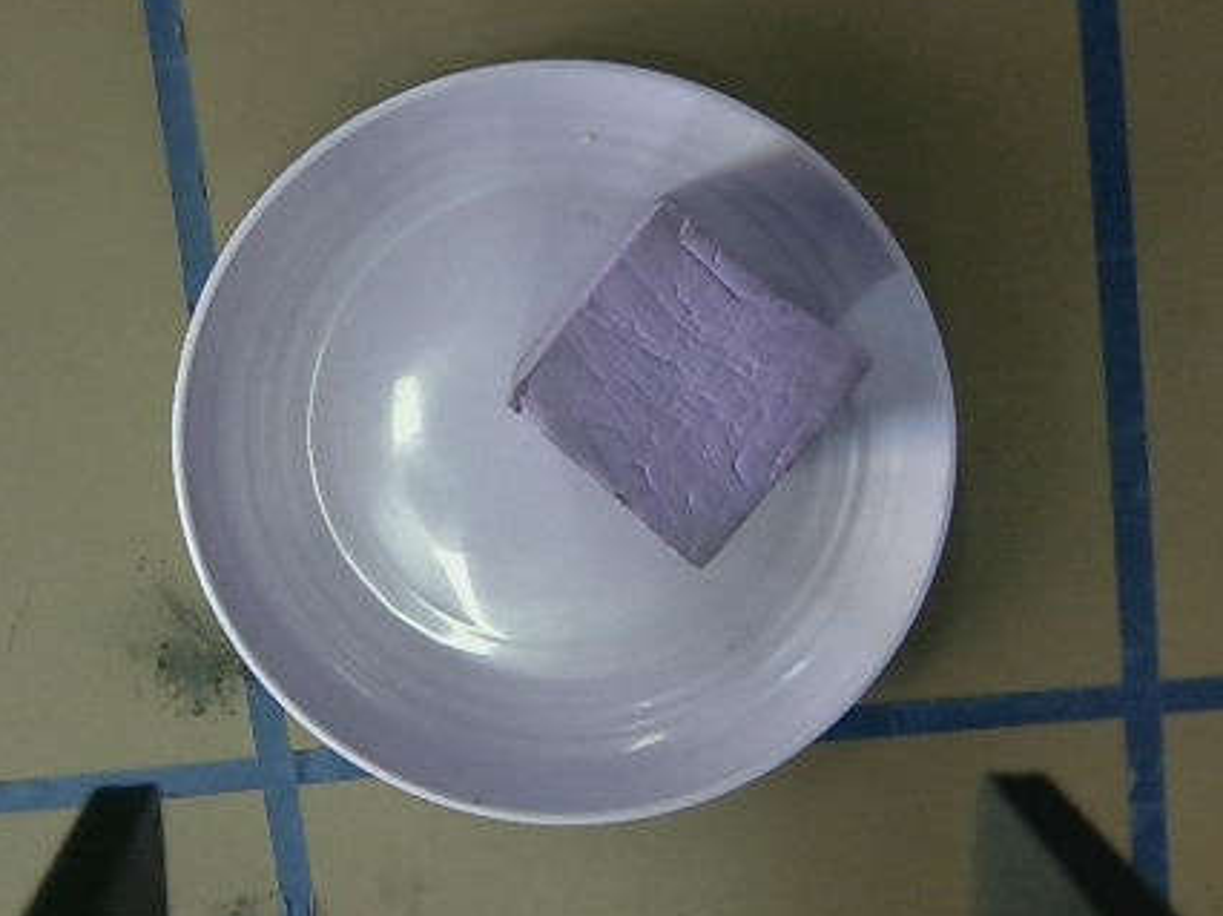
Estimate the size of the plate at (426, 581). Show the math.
True span ≈ 19.7 cm
Opposite edges: (173, 442), (954, 442)
Apparent span = 954 − 173 = 781 px
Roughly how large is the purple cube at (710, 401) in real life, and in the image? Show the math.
True span ≈ 5.8 cm
Opposite edges: (587, 295), (788, 468)
Apparent span = √((788 − 587)² + (468 − 295)²) = 265 px
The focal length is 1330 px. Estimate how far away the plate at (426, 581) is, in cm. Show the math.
Depth = focal length × true span ÷ apparent span = 1330 × 19.7 ÷ 781 = 33.5 cm
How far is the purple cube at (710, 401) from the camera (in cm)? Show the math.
Depth = focal length × true span ÷ apparent span = 1330 × 5.8 ÷ 265 = 29.1 cm
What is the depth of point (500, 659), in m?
0.369
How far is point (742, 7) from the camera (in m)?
0.344
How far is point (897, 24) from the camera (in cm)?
34.1
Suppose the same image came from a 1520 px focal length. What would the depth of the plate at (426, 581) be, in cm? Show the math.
Depth = focal length × true span ÷ apparent span = 1520 × 19.7 ÷ 781 = 38.3 cm
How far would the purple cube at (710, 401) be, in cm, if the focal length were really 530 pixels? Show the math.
Depth = focal length × true span ÷ apparent span = 530 × 5.8 ÷ 265 = 11.6 cm
